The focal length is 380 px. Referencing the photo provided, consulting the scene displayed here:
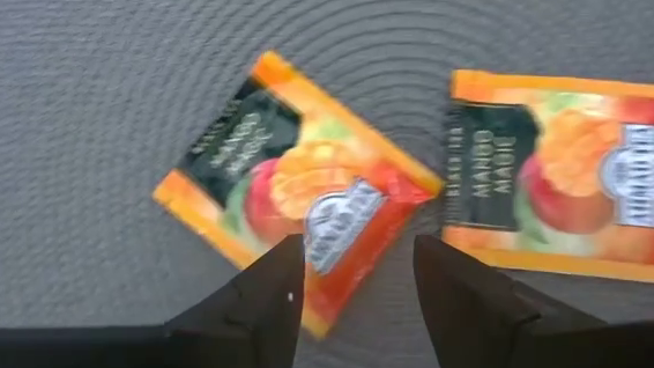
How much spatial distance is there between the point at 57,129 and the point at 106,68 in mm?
30

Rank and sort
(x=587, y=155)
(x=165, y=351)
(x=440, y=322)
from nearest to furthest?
(x=165, y=351) < (x=440, y=322) < (x=587, y=155)

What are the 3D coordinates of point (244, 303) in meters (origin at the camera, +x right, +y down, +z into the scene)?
(-0.014, 0.021, 0.064)

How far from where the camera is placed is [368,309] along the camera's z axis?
12.3 cm

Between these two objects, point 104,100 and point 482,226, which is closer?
point 482,226

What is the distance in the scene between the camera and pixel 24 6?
15.0cm

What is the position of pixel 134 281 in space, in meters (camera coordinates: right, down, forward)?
(-0.068, 0.034, 0.131)

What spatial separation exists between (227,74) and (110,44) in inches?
1.94

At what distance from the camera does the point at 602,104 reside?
123 millimetres

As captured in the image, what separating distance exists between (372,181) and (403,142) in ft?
0.06

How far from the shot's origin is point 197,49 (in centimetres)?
14.1

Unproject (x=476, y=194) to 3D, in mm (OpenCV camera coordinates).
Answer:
(49, 4, 123)

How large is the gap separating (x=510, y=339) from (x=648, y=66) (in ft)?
0.40

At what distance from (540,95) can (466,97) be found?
24 millimetres

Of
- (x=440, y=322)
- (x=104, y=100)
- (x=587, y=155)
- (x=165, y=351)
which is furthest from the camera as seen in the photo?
(x=104, y=100)

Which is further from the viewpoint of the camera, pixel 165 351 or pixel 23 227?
pixel 23 227

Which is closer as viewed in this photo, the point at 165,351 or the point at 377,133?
the point at 165,351

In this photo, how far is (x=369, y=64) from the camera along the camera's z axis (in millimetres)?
135

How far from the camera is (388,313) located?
4.84 inches

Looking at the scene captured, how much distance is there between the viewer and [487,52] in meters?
0.13

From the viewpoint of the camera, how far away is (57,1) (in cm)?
14.9

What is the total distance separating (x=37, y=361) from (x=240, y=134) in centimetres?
10.5

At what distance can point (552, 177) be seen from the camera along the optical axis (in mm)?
121
